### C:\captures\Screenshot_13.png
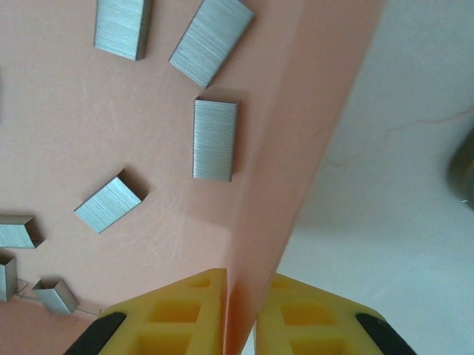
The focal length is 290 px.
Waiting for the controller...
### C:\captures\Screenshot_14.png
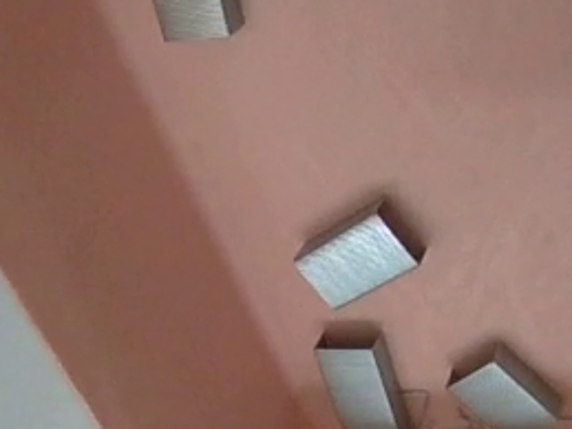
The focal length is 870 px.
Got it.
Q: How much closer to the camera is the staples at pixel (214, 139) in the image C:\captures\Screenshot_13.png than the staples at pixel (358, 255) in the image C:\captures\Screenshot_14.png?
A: 6.6 centimeters
